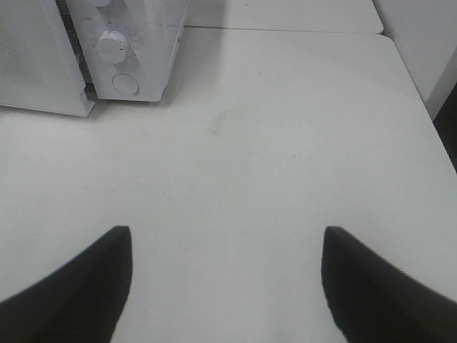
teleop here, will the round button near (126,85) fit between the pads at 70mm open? yes
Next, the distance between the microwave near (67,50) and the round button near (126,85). Around 84mm.
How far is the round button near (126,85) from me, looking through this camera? 503mm.
